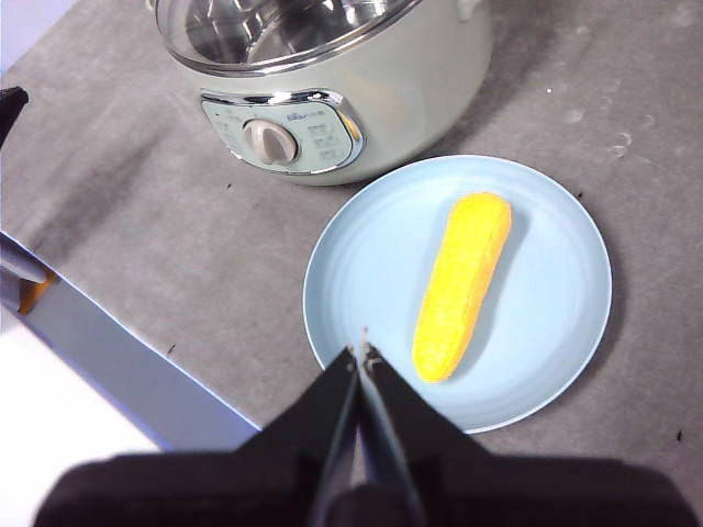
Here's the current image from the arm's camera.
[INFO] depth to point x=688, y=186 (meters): 0.334
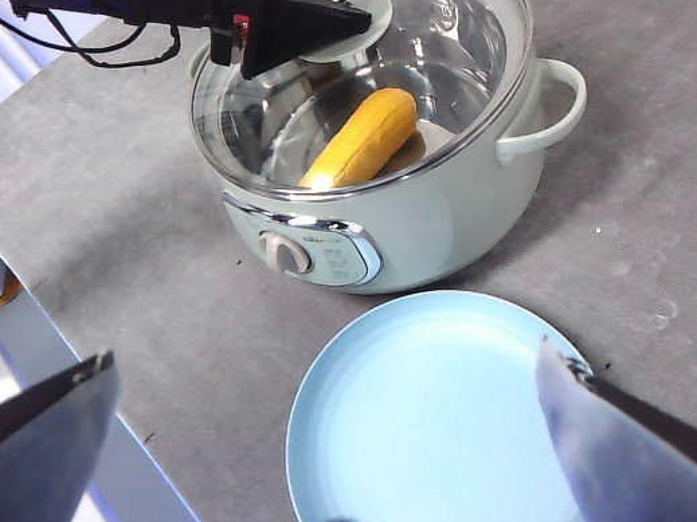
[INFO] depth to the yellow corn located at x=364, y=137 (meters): 0.442
